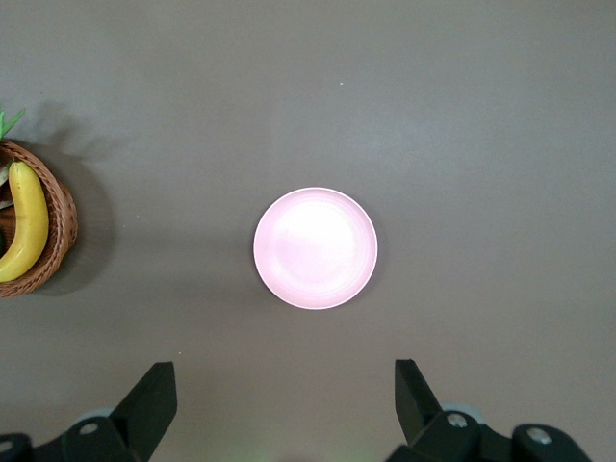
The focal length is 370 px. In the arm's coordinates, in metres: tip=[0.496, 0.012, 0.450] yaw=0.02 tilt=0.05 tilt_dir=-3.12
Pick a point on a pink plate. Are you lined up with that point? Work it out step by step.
Pink plate: at (317, 248)
Spot straight below the gripper: (315, 237)
Offset right in the image ≈ 0.004 m
Offset up in the image ≈ -0.019 m
Image right, in the arm's axes = (cos(yaw), sin(yaw)) = (cos(0.02), sin(0.02)) = (1.000, 0.020)
Image up, in the arm's axes = (-sin(yaw), cos(yaw)) = (-0.020, 1.000)
Move = offset right * image right + offset up * image up = 0.004 * (1.000, 0.020) + (-0.019) * (-0.020, 1.000) = (0.004, -0.019) m
Target = tip + move = (0.496, 0.012) + (0.004, -0.019) = (0.500, -0.007) m
Length of the move = sqrt(0.004^2 + (-0.019)^2) = 0.019 m
Lined up (within 0.02 m)? 0.019 < 0.02, so yes
